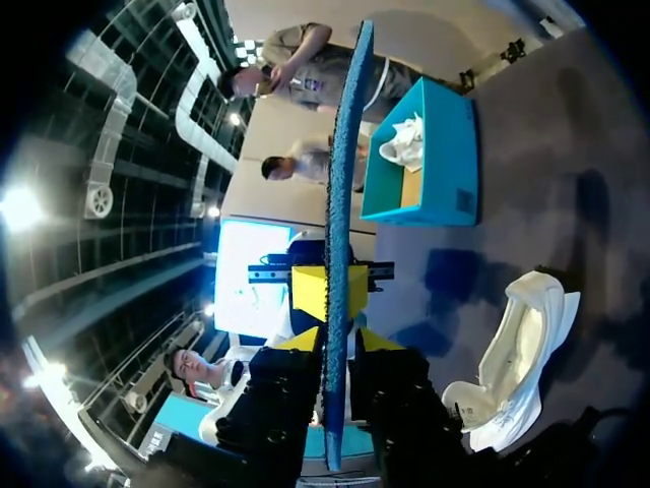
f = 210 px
Seen from the camera, the spot at pixel [268, 210] lies at a depth of 1.89 m.
From the lens, the spot at pixel [307, 127] is about 2.02 m away.
The depth of the spot at pixel [403, 341] is 0.58 m.
Of the pair the spot at pixel [200, 122] and the spot at pixel [233, 179], the one farther out is the spot at pixel [200, 122].
Along the camera's viewing axis, the spot at pixel [342, 307] is 0.07 m out.
Taking depth into account, the spot at pixel [233, 179] and the spot at pixel [268, 210] are 0.53 m apart.
The spot at pixel [449, 367] sits 0.36 m from the camera.
